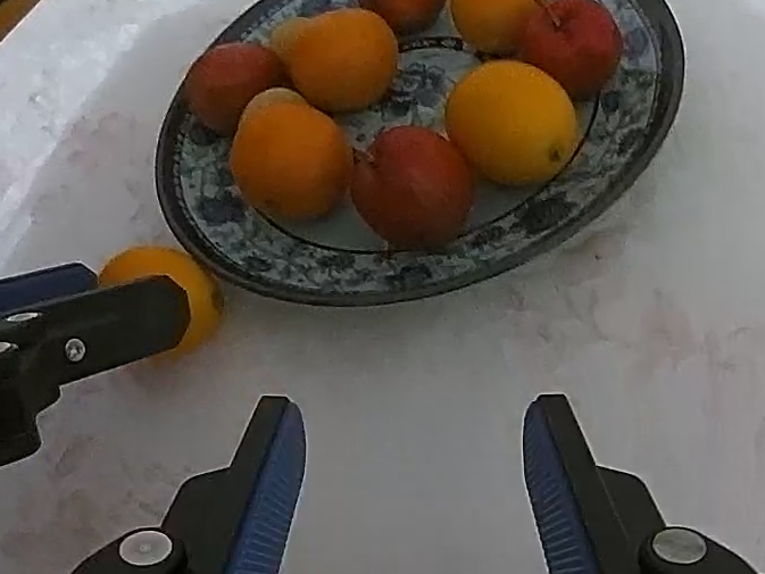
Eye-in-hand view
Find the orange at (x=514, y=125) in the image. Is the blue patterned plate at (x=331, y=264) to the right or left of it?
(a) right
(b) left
b
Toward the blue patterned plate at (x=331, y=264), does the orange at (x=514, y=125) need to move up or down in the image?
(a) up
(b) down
b
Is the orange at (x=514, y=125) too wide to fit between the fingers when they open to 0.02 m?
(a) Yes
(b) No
a
